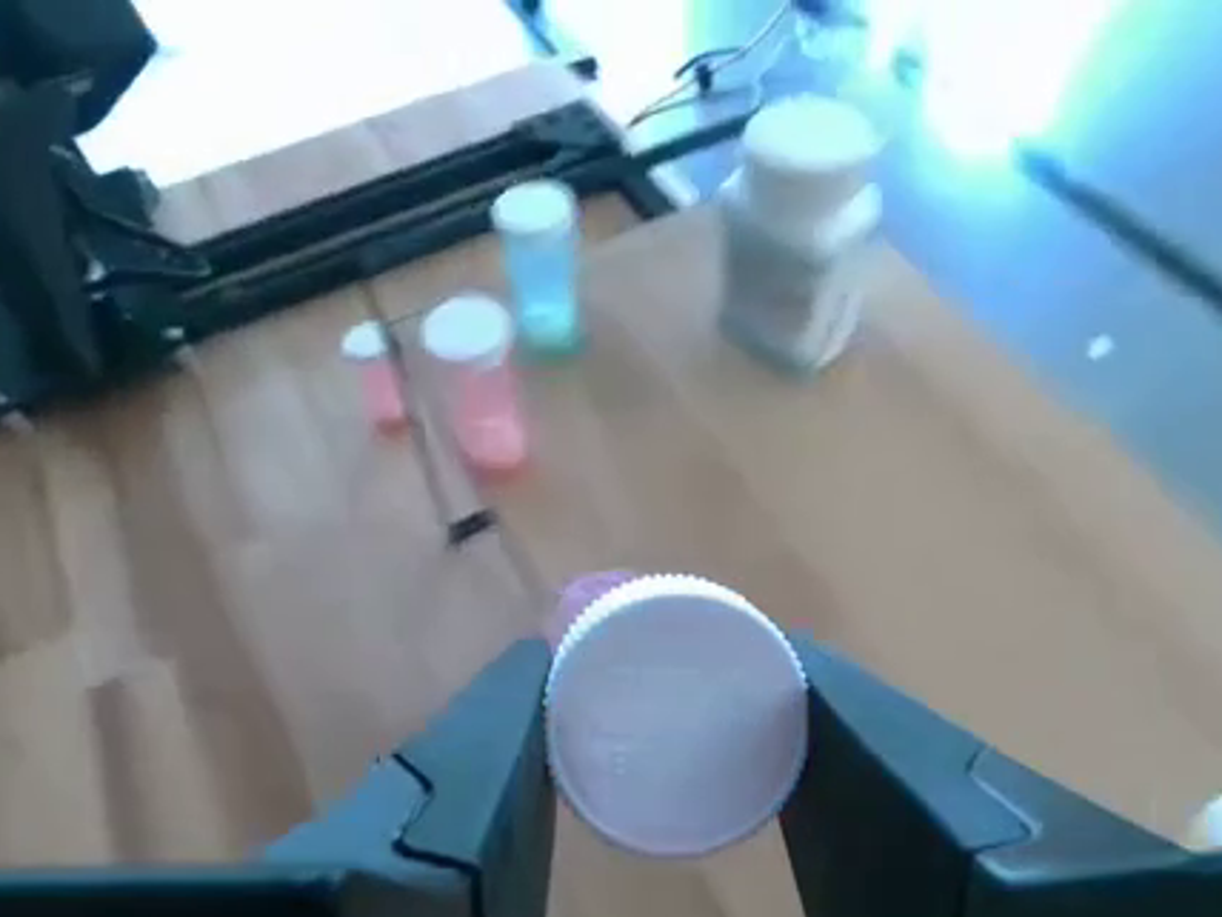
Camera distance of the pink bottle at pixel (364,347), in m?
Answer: In this image, the depth of the pink bottle at pixel (364,347) is roughly 0.496 m.
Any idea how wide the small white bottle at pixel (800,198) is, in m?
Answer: The real width of the small white bottle at pixel (800,198) is roughly 0.047 m.
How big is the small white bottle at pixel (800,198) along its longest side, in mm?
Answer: In real life, the small white bottle at pixel (800,198) is about 87 mm long.
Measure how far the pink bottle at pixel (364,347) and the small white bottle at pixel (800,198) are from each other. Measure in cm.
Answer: The pink bottle at pixel (364,347) and the small white bottle at pixel (800,198) sit about 28.0 cm from each other.
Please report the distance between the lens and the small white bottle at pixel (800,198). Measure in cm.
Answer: Measured from the camera, the small white bottle at pixel (800,198) is 28.6 cm away.
